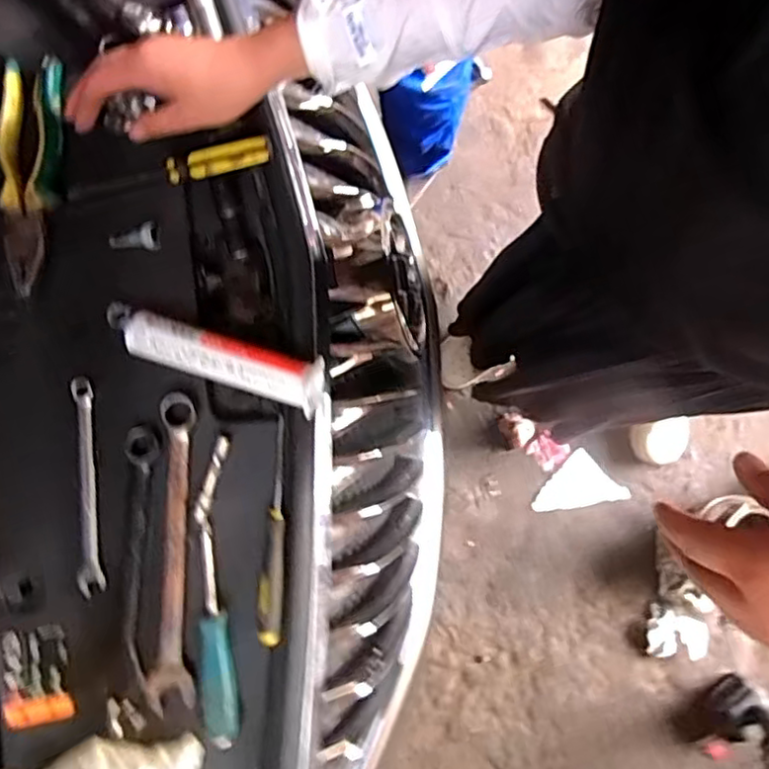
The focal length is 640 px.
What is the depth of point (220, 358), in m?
0.46
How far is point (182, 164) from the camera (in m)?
0.49
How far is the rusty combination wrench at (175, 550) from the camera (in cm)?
46.3
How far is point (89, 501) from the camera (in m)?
0.47
